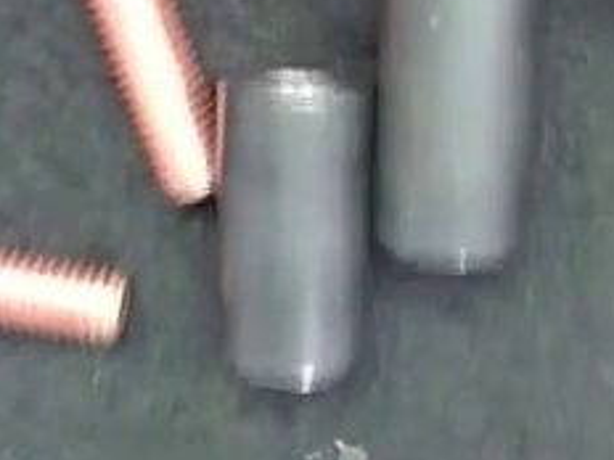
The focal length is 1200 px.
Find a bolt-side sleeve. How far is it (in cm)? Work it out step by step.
Position in the image: (292, 226)
Endpoints: (292, 70), (292, 392)
Size in pixels = 392 - 70 = 322 px
Actual size ≈ 4.0 cm
Distance from the camera = focal length · actual size / size in pixels = 1200 · 4.0 / 322 = 14.9 cm
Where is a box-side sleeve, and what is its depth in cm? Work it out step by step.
Position in the image: (451, 104)
Endpoints: (377, 101), (533, 111)
Size in pixels = √((533 - 377)² + (111 - 101)²) = 156 px
Actual size ≈ 1.9 cm
Distance from the camera = focal length · actual size / size in pixels = 1200 · 1.9 / 156 = 14.6 cm
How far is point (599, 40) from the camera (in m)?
0.148
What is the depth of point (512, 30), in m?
0.140
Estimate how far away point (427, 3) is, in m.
0.140
